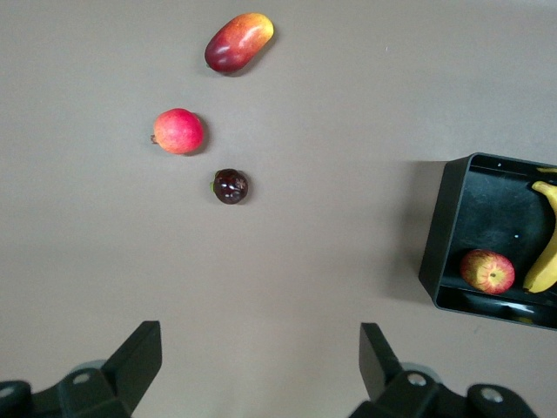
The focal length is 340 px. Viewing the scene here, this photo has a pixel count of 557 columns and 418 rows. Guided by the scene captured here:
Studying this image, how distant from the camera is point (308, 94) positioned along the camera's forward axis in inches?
22.96

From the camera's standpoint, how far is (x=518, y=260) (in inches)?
23.57

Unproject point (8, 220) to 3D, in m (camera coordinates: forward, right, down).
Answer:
(0.649, -0.530, 0.016)

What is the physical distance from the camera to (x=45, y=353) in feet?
2.241

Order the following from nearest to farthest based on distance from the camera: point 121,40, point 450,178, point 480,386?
point 480,386
point 450,178
point 121,40

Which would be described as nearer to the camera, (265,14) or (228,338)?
(265,14)

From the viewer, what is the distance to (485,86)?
0.564m

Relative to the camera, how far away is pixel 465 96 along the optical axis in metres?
0.567

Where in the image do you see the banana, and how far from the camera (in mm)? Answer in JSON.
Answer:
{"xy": [544, 252], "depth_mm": 579}

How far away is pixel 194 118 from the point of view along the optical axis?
1.823 feet

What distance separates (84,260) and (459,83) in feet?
2.476

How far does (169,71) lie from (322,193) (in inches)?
13.65

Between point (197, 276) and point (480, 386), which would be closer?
point (480, 386)

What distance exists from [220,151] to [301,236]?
0.693 feet

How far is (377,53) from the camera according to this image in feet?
1.861

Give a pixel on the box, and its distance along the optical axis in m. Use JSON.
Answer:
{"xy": [442, 235], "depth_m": 0.529}

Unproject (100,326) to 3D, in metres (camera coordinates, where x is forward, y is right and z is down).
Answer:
(0.667, -0.361, 0.226)

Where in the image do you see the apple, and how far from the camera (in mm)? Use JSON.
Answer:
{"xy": [488, 271], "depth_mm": 537}

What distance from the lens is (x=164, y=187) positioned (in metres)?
0.622

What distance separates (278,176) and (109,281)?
1.274 ft
